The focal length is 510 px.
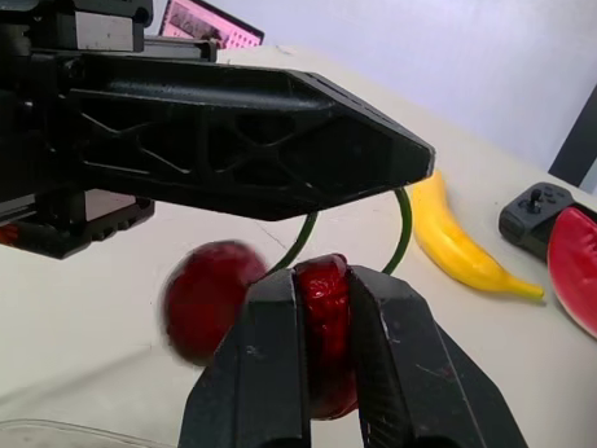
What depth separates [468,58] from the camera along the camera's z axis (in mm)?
824

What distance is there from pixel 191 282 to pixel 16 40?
0.060m

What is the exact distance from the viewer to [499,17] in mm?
776

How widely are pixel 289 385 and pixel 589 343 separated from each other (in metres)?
0.398

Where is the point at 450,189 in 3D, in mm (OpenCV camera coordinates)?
(158, -36, 540)

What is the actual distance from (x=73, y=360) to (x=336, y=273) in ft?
0.802

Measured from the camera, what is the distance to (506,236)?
484 mm

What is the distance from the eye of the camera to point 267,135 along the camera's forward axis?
0.093 metres

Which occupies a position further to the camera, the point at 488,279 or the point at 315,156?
the point at 488,279

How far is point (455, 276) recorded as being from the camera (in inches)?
16.32

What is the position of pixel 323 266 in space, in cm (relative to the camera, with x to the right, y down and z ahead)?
(0.4, 0.7, 9.1)

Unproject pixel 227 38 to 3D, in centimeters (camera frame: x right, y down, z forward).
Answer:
(-12.9, -33.3, 91.7)

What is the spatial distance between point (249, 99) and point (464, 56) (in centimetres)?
82.1

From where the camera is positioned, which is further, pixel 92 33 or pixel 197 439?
pixel 92 33

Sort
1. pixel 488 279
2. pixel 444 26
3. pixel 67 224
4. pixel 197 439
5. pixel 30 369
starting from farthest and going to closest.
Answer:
pixel 444 26
pixel 488 279
pixel 30 369
pixel 67 224
pixel 197 439

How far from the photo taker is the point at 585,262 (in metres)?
0.413

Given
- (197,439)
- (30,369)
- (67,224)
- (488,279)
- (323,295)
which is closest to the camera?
(197,439)

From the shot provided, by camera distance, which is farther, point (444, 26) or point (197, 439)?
point (444, 26)

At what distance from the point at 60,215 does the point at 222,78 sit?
0.162 feet

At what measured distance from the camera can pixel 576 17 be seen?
0.706 m

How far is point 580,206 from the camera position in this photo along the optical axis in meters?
0.482

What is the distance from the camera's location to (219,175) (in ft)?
0.316
